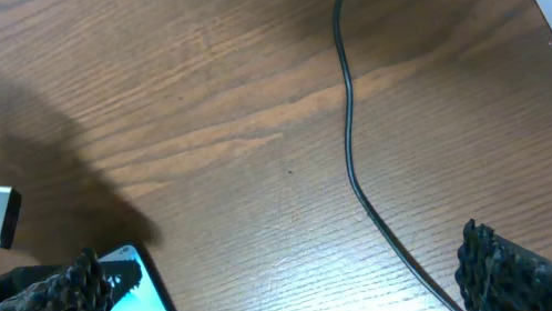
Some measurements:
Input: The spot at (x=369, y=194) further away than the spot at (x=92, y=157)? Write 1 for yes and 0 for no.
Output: 0
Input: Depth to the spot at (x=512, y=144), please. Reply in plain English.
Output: Roughly 25.1 cm.
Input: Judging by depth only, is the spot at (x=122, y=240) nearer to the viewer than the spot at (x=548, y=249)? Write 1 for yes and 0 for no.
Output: 0
